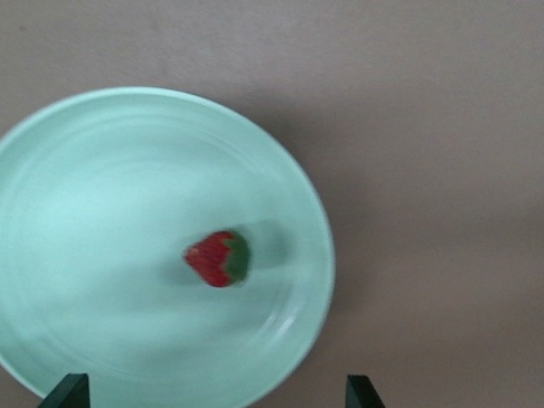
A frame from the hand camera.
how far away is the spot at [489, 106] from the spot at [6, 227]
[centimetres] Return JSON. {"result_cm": 27.6}
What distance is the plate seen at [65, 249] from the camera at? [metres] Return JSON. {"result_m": 0.239}
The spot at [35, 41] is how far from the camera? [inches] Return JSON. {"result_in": 8.5}
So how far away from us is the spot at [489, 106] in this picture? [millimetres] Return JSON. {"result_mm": 253}
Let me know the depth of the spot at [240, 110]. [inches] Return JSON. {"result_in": 9.3}
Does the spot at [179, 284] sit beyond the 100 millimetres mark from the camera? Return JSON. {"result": true}
